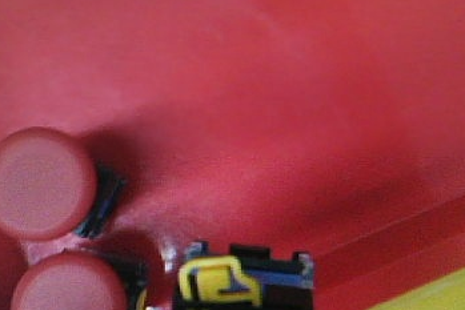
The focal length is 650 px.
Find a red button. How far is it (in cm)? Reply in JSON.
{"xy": [37, 181], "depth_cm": 22.3}
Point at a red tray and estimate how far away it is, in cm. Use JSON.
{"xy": [389, 89], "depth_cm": 30.0}
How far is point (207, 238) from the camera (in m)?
0.298
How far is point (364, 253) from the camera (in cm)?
28.5
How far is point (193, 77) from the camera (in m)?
0.301
